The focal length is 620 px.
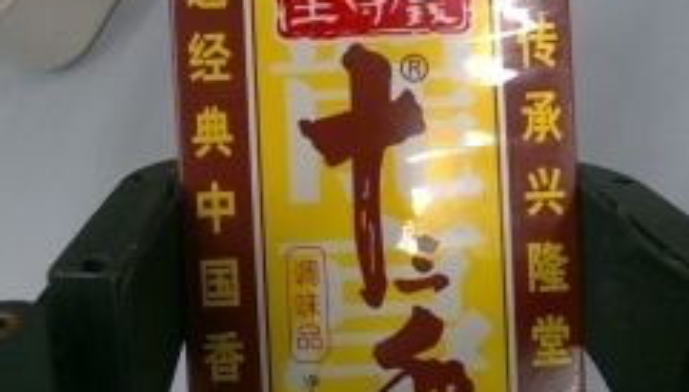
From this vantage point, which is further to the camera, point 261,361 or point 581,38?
point 581,38

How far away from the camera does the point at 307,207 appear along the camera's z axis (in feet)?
0.267

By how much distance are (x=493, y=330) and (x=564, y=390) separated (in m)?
0.012

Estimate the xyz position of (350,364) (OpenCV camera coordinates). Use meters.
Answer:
(0.001, 0.022, 0.083)

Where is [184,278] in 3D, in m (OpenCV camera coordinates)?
(-0.021, 0.011, 0.082)

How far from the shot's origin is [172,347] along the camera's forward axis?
0.078m

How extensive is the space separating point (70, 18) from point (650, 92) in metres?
0.207

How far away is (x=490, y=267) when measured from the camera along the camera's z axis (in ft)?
0.273

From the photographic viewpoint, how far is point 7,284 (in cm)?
23.3

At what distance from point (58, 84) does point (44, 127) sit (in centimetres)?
2.0

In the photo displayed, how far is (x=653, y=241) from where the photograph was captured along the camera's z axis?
71 mm

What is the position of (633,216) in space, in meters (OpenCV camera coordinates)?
(0.034, 0.002, 0.076)

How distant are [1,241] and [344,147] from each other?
0.210m

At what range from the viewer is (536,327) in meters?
0.084

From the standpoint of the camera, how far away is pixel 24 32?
0.722ft

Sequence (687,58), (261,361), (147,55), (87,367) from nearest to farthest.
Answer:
(87,367) < (261,361) < (687,58) < (147,55)

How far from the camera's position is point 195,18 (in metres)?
0.080

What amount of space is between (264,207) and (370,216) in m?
0.014

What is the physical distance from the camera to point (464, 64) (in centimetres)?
8.2

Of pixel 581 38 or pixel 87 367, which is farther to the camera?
pixel 581 38

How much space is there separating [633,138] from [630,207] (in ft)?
0.399

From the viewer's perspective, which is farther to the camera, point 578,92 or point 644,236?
point 578,92

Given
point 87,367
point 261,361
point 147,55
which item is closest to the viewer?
point 87,367
